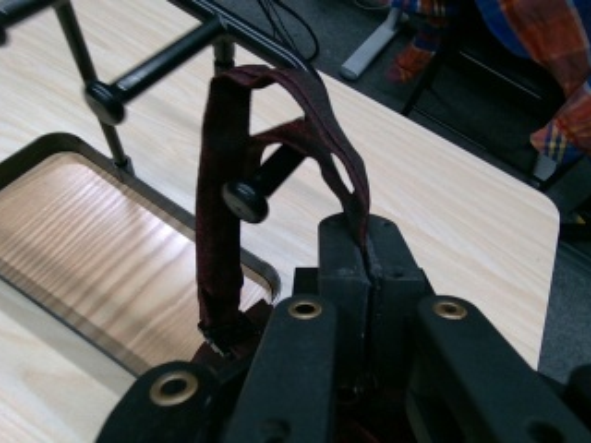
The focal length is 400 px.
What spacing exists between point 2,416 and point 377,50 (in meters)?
1.435

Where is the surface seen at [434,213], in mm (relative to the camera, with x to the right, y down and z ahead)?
(124, -7, 350)

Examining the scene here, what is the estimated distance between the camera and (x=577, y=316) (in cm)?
102.0

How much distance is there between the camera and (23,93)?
0.337 m

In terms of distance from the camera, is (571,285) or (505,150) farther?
(505,150)

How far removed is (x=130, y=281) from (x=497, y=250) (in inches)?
11.61

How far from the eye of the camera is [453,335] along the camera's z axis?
64 mm

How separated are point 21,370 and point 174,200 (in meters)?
0.141

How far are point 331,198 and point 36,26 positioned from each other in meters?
0.310

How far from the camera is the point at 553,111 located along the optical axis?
82.7cm

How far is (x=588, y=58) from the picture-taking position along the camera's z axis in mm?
707

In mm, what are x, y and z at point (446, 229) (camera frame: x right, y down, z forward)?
(131, 7, 343)

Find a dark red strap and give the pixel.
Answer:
(222, 174)

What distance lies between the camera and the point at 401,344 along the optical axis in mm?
81

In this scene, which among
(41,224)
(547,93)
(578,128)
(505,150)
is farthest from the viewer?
(505,150)

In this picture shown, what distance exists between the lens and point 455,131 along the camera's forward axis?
128.3 cm

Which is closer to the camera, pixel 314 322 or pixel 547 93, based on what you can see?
pixel 314 322

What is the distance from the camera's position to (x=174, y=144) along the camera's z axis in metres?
0.338

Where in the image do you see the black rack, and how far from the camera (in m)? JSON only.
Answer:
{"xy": [157, 63], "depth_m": 0.119}
